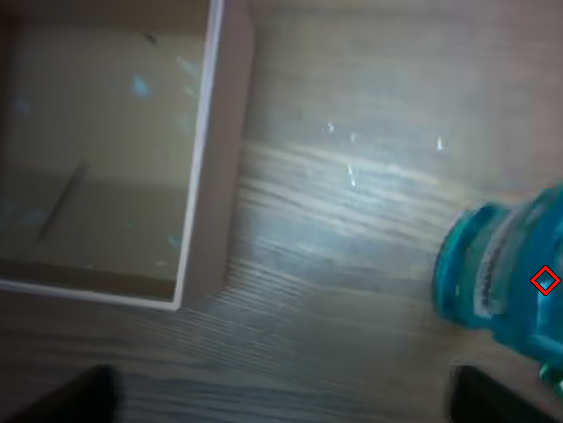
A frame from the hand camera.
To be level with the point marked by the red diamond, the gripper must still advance 63 mm.
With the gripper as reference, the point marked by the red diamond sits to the right.
